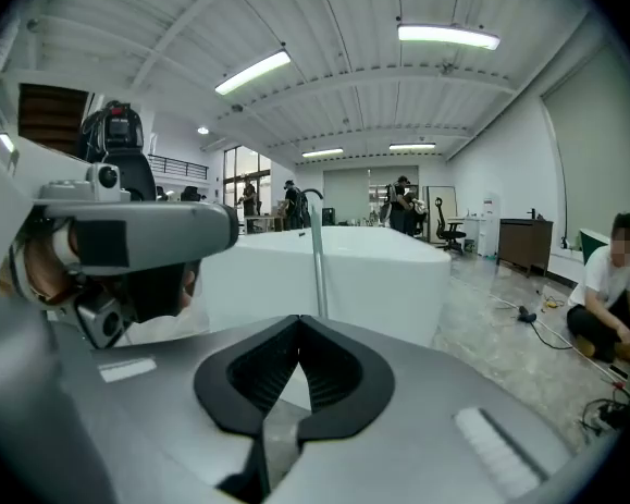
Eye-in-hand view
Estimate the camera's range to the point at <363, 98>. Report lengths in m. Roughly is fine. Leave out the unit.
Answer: 2.2
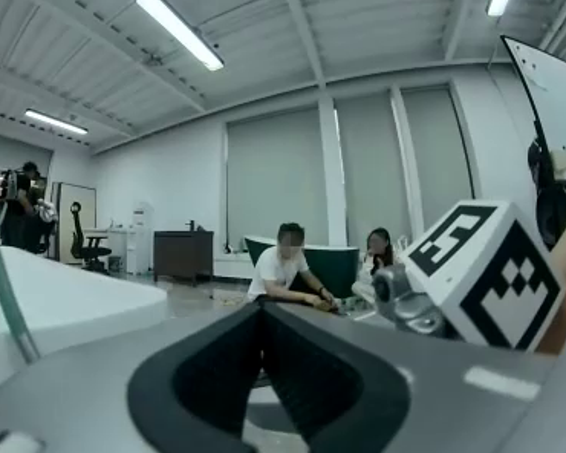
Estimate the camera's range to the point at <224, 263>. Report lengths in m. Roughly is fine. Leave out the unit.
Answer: 3.2
